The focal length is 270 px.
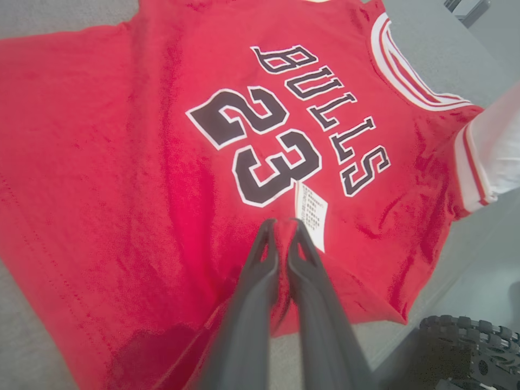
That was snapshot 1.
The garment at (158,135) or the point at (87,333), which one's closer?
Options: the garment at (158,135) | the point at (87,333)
the point at (87,333)
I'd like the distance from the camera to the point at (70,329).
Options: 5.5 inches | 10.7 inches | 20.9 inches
5.5 inches
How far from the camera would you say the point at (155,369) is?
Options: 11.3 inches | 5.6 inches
5.6 inches
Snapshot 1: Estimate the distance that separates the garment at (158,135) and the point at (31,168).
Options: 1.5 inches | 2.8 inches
2.8 inches
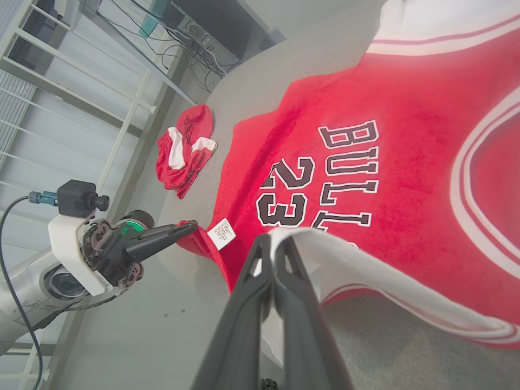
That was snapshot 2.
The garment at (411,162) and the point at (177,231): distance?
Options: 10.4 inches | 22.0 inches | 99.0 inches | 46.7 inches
10.4 inches
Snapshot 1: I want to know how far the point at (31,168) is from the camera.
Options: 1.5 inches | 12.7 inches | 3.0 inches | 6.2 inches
6.2 inches
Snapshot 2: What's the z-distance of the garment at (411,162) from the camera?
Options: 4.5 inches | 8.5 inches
8.5 inches
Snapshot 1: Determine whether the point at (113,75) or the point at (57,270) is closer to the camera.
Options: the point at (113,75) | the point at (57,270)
the point at (57,270)
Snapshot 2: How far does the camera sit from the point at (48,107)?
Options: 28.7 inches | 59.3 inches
59.3 inches
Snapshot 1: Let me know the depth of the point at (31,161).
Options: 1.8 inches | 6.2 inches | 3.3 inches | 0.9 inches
6.2 inches
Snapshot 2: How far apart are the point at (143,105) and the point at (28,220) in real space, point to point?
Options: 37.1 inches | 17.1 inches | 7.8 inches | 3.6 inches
37.1 inches
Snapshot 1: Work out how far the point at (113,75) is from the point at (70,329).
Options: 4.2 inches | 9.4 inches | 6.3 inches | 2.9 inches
6.3 inches
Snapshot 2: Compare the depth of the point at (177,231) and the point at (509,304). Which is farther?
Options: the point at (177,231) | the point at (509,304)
the point at (177,231)
